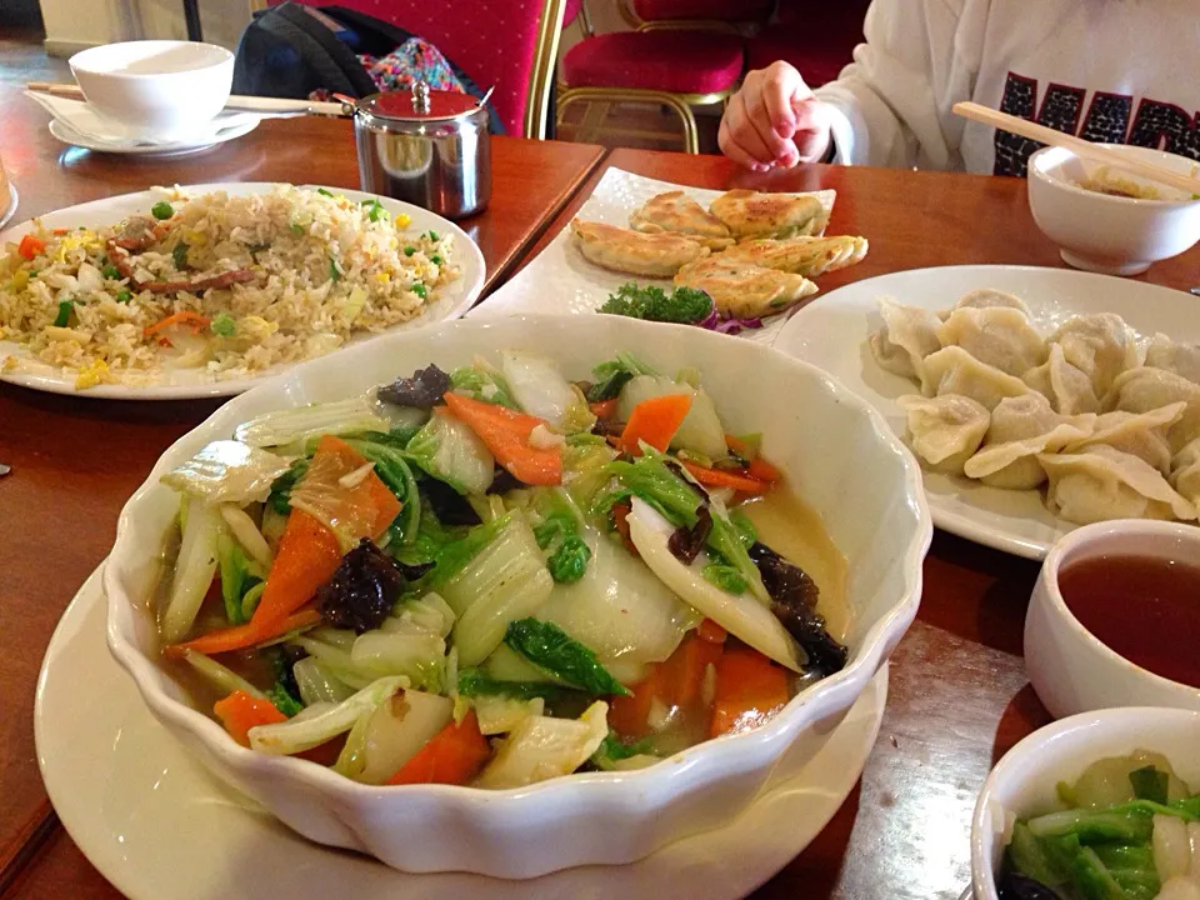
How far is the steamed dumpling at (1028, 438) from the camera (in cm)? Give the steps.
Edge pixels: (1039, 394), (988, 485)
Physical size ~ 4.8 cm
Apparent size = sqrt((1039 - 988)**2 + (485 - 394)**2) = 104 px
Focal length ~ 1130 px
Distance = focal length * physical size / apparent size = 1130 * 4.8 / 104 = 52.2 cm
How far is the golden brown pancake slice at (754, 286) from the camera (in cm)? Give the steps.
Edge pixels: (682, 267), (807, 298)
Physical size ~ 7.9 cm
Apparent size = sqrt((807 - 682)**2 + (298 - 267)**2) = 129 px
Distance = focal length * physical size / apparent size = 1130 * 7.9 / 129 = 69.2 cm
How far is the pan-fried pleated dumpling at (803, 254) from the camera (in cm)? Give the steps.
Edge pixels: (721, 256), (867, 253)
Physical size ~ 9.3 cm
Apparent size = sqrt((867 - 721)**2 + (256 - 253)**2) = 146 px
Distance = focal length * physical size / apparent size = 1130 * 9.3 / 146 = 72.0 cm
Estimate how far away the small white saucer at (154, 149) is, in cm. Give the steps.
Edge pixels: (48, 131), (258, 127)
Physical size ~ 16.5 cm
Apparent size = sqrt((258 - 48)**2 + (131 - 127)**2) = 210 px
Distance = focal length * physical size / apparent size = 1130 * 16.5 / 210 = 88.8 cm
